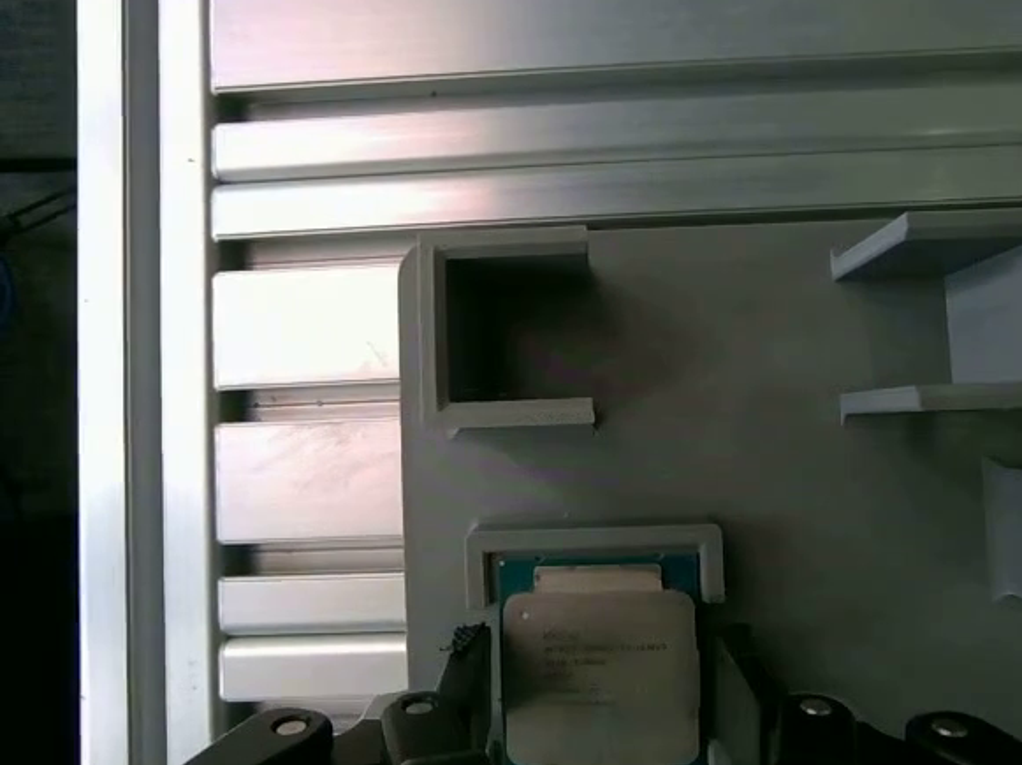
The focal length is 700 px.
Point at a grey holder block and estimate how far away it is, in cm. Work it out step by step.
Position in the image: (1007, 268)
Endpoints: (954, 214), (965, 409)
Size in the image = sqrt((965 - 954)^2 + (409 - 214)^2) = 195 px
True size ≈ 3.8 cm
Distance = focal length * true size / size in the image = 700 * 3.8 / 195 = 13.6 cm
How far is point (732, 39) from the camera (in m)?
0.181
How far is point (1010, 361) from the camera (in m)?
0.147
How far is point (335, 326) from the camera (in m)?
0.181
